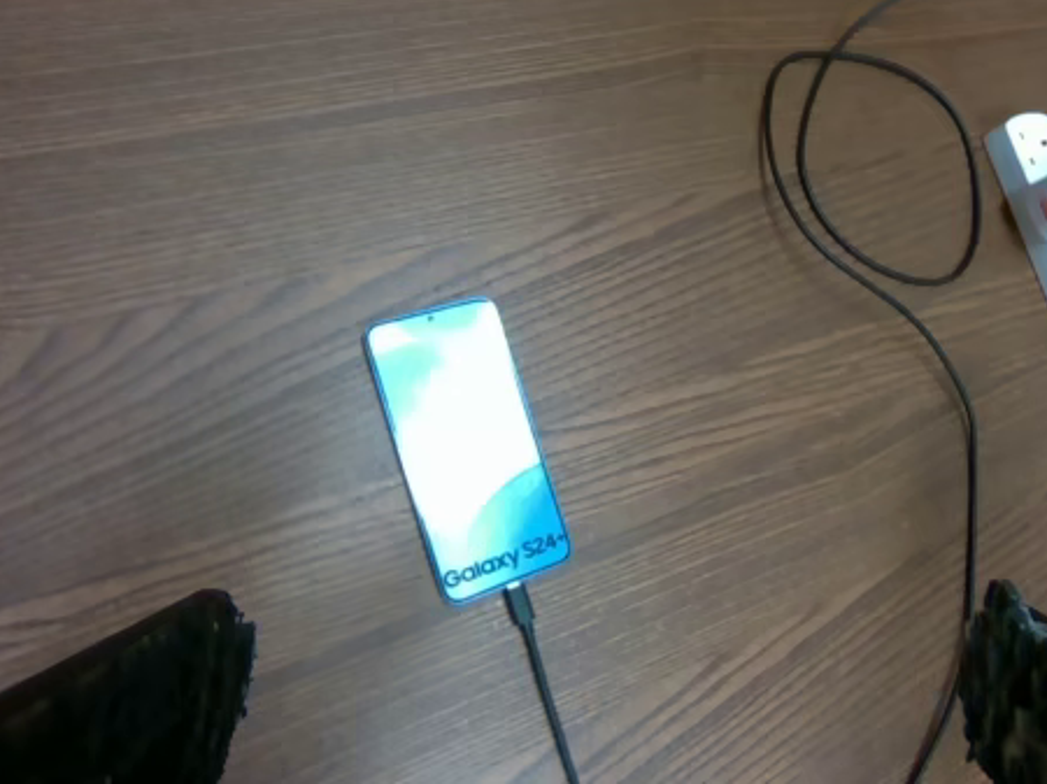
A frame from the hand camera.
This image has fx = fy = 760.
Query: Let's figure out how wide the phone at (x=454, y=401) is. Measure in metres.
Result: 0.076 metres
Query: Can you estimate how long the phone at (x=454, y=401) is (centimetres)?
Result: 15.6 centimetres
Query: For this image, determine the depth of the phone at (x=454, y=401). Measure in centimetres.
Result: 42.0 centimetres
